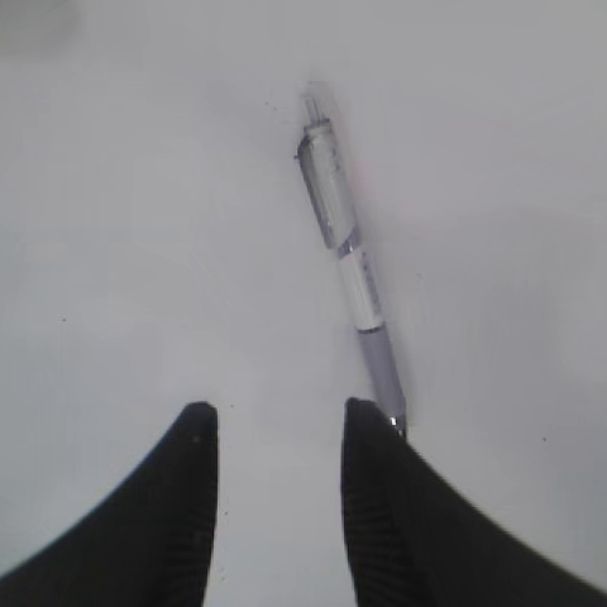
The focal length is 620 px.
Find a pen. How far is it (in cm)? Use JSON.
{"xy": [352, 259], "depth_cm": 24.2}
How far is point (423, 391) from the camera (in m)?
0.26
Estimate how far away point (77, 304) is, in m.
0.26
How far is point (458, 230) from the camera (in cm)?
24.7
